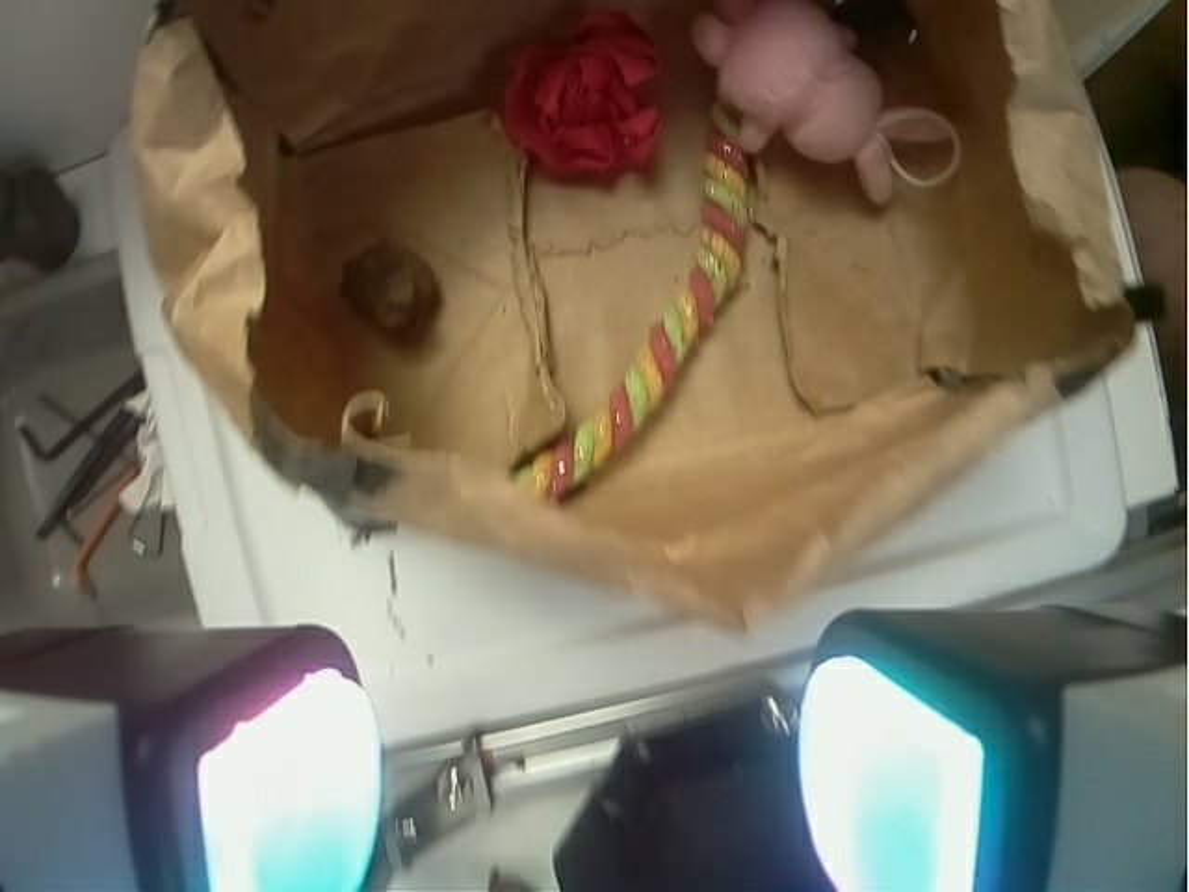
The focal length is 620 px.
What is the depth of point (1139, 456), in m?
0.267
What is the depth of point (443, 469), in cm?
12.6
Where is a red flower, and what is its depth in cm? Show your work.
Pixel: (576, 112)
Edges: (506, 93), (638, 93)
Apparent size = 638 − 506 = 132 px
Physical size ≈ 5.2 cm
Depth = focal length × physical size / apparent size = 620 × 5.2 / 132 = 24.4 cm
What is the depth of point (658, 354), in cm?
25.5
